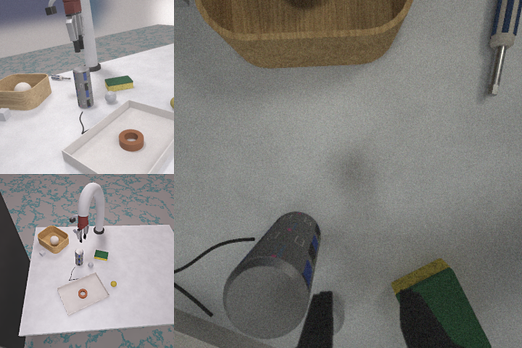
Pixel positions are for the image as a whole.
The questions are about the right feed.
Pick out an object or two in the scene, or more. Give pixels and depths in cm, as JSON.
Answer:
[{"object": "screwdriver", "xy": [503, 37], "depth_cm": 27.0}, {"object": "can", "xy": [275, 279], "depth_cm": 16.6}, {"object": "sponge", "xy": [445, 301], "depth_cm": 28.0}]

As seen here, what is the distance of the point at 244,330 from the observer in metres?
0.168

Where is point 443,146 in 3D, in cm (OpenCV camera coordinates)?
(10.1, -2.8, 29.8)

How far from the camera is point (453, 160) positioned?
30.0 centimetres

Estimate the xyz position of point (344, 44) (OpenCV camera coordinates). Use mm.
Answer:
(-3, -107, 231)

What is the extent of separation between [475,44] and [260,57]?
0.216 m

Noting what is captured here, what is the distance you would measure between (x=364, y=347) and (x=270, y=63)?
1.049 feet

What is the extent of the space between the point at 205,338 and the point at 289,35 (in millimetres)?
301

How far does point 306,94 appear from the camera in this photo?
0.288m

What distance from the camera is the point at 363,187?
0.299 m

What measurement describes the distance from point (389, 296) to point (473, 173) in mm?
161

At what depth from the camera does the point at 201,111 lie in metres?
0.286

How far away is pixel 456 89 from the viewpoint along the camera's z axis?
293 millimetres

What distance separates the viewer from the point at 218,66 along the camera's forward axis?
0.282 meters

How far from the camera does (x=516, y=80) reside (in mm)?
295
